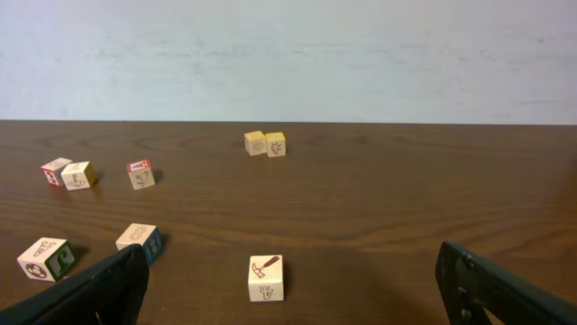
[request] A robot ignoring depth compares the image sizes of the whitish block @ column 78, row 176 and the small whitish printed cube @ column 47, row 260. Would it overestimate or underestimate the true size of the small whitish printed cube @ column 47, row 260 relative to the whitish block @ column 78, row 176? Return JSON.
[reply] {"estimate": "overestimate"}
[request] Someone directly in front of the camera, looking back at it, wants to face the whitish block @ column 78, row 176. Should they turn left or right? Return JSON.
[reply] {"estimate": "right"}
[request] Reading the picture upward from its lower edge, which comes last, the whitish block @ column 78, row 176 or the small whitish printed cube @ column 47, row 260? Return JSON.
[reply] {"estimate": "the whitish block"}
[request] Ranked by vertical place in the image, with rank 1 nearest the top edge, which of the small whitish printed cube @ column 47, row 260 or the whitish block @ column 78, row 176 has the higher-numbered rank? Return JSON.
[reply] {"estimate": "the small whitish printed cube"}
